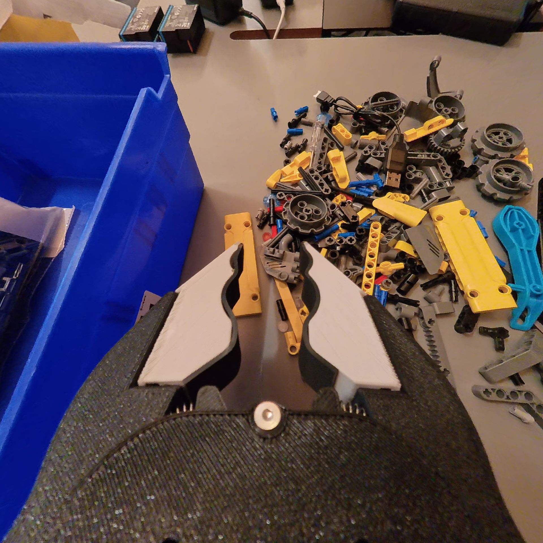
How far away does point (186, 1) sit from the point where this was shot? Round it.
12 inches
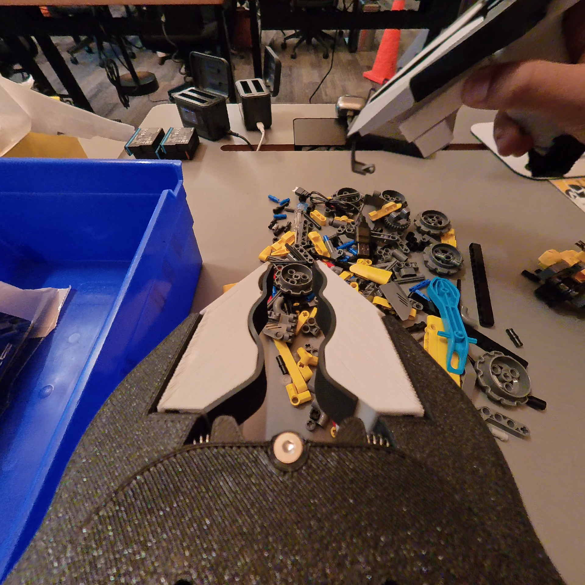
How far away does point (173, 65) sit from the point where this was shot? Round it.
107 inches
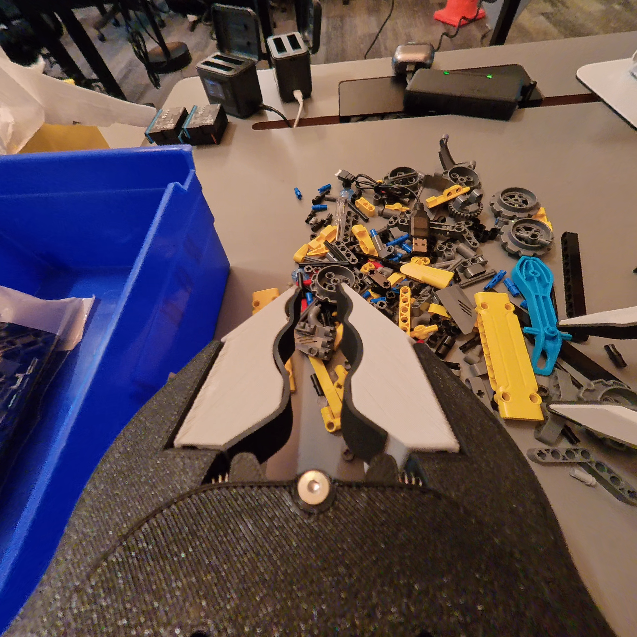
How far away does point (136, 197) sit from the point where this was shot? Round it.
8 inches
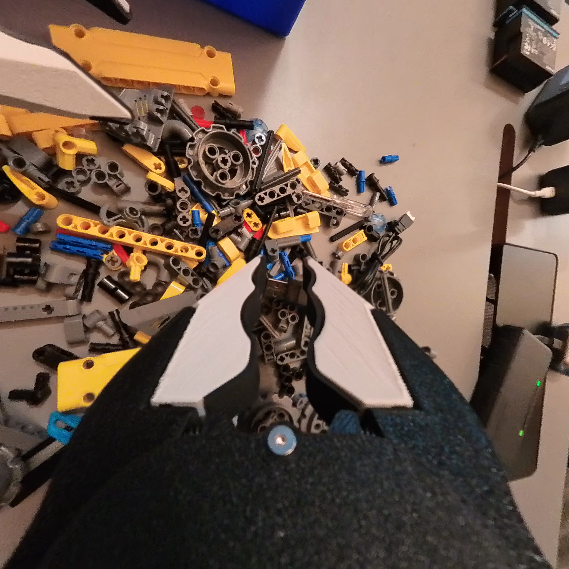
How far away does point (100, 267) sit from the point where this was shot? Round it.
5 inches
